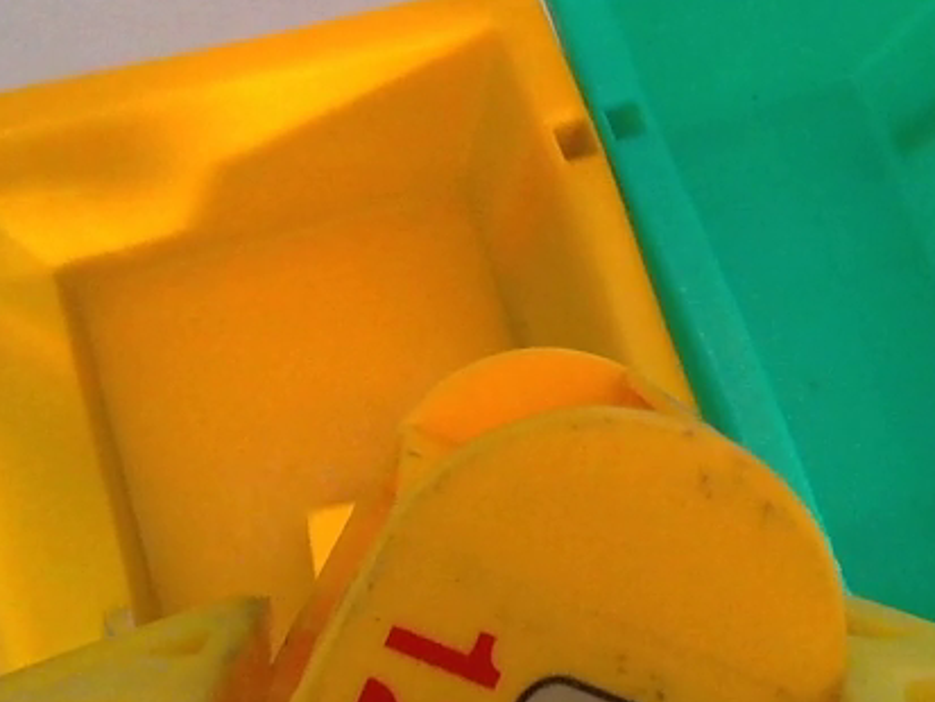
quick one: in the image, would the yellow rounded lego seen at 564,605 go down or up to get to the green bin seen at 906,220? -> Up
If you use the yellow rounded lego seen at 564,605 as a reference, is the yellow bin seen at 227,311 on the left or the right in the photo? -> Left
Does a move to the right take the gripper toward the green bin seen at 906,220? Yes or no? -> Yes
